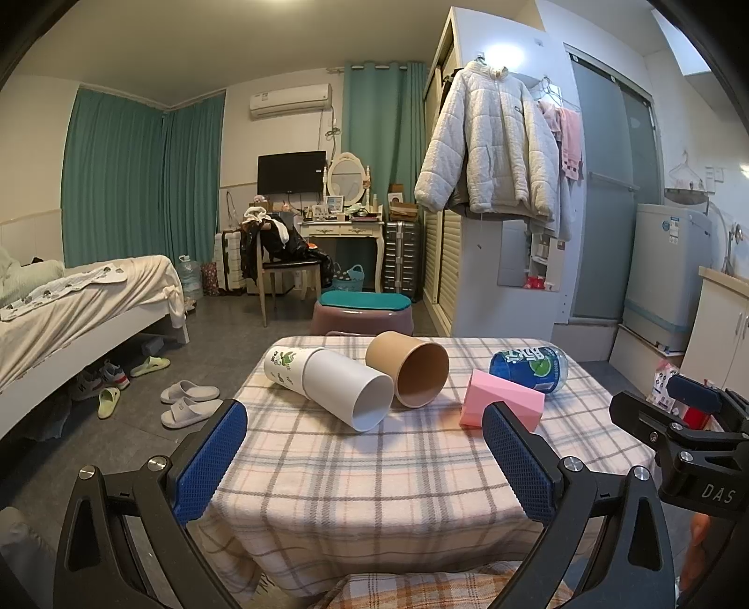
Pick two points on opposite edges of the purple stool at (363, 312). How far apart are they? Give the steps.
Physical span ≈ 32.3 cm
Endpoints: (313, 312), (412, 313)
Span in the image = sqrt((412 - 313)^2 + (313 - 312)^2) = 99 px
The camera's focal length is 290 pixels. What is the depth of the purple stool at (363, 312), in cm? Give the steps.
Depth = focal length * physical span / span in the image = 290 * 32.3 / 99 = 94.6 cm
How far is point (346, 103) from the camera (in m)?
2.327
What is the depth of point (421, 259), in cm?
254.7
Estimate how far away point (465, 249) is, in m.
1.271
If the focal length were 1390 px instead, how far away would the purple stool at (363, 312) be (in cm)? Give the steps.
Depth = focal length * physical span / span in the image = 1390 * 32.3 / 99 = 453.5 cm
